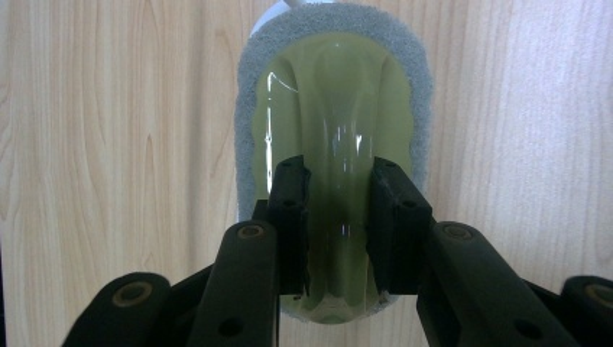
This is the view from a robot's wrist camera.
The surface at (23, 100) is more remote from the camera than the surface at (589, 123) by 12.7 cm.
